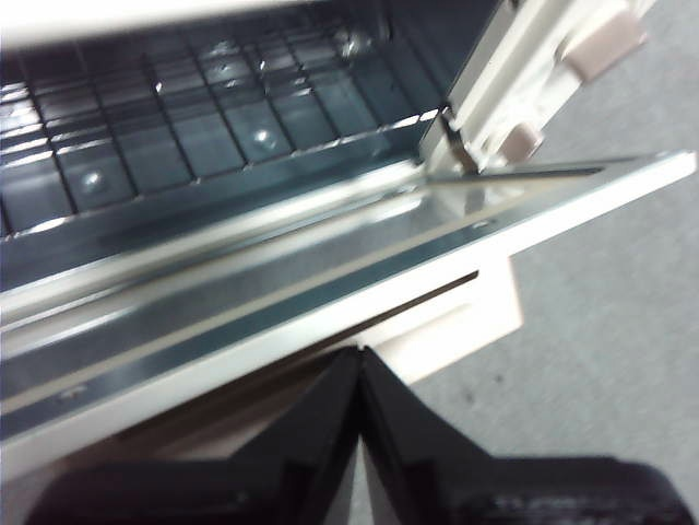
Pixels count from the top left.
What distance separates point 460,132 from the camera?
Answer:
230 millimeters
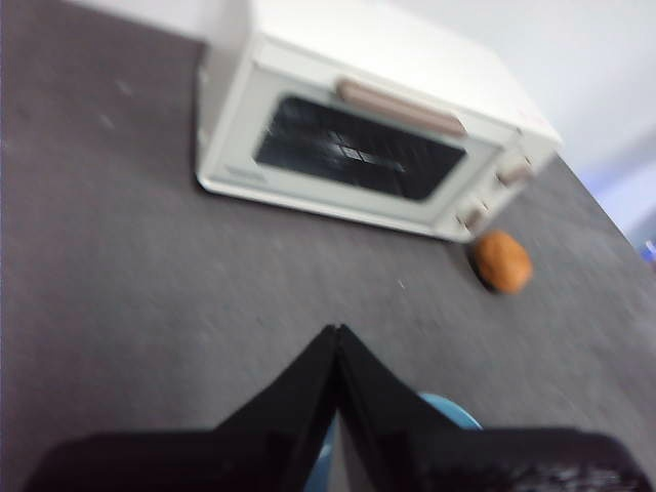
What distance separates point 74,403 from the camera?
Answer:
313 millimeters
